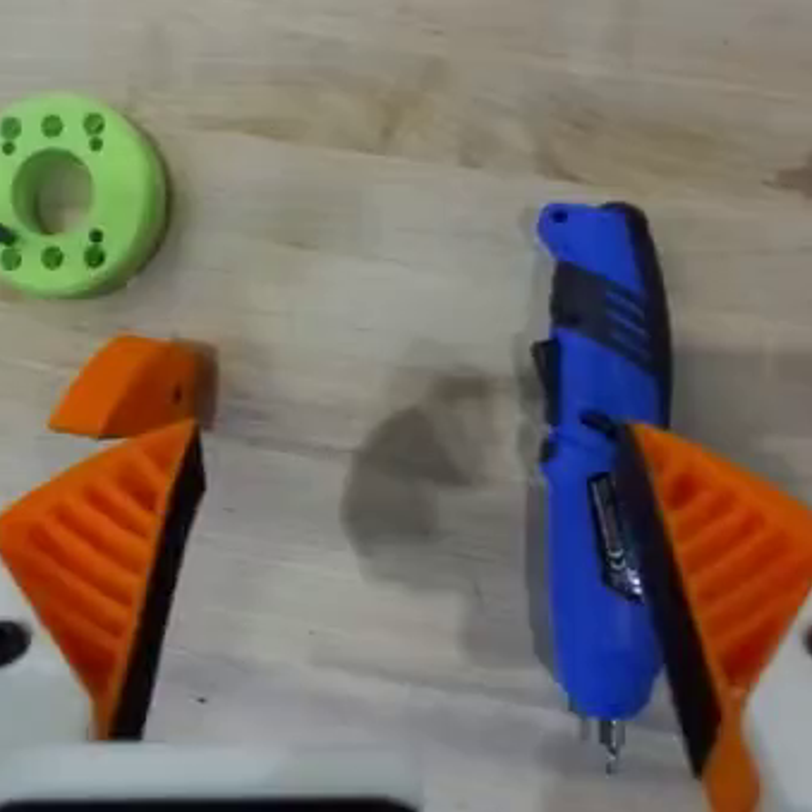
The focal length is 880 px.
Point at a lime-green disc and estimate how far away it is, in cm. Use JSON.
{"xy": [56, 128], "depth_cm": 38.5}
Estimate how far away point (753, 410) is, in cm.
36.9
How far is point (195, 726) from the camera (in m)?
0.393
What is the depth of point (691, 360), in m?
0.372
